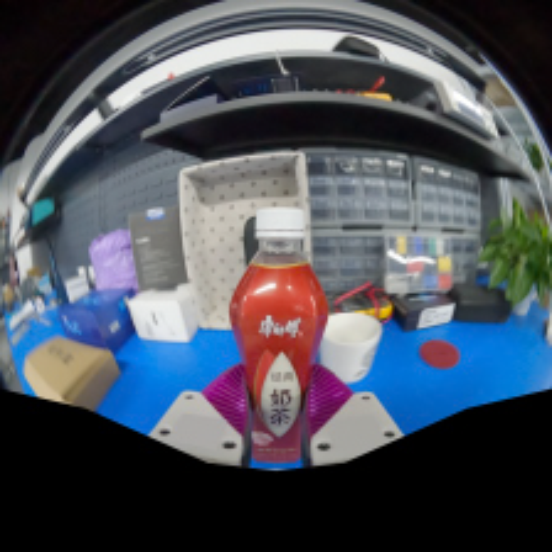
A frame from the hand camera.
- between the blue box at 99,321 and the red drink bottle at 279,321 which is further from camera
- That's the blue box.
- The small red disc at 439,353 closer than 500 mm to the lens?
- Yes.
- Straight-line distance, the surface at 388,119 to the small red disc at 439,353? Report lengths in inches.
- Close to 18.6 in.
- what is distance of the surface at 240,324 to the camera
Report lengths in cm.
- I'd say 9.6 cm.
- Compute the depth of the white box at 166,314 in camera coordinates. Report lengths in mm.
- Somewhere near 401 mm.
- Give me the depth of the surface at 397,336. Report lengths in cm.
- About 37.3 cm.
